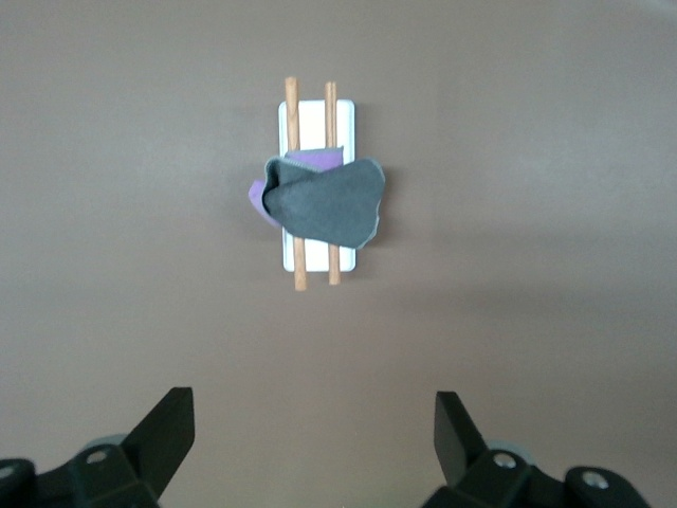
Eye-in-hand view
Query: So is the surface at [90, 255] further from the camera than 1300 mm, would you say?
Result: nope
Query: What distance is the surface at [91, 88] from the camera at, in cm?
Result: 58.1 cm
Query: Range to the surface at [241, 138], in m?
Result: 0.586 m
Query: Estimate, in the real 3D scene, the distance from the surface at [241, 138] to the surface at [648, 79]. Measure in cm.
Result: 56.6 cm
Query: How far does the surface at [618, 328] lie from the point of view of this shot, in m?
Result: 0.606 m
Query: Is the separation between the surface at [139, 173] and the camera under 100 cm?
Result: yep
